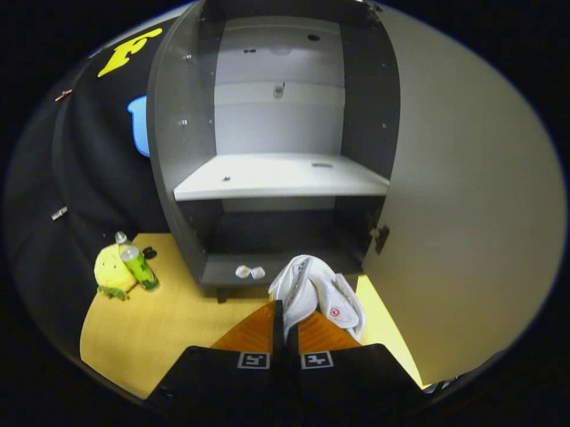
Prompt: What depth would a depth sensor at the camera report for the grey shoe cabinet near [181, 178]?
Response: 10.6 inches.

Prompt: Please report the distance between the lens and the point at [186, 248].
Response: 10.9 inches.

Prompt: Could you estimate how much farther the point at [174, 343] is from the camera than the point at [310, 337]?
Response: 7.1 inches.

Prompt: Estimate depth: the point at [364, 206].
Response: 14.5 inches.

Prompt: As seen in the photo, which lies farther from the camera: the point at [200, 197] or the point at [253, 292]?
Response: The point at [253, 292].

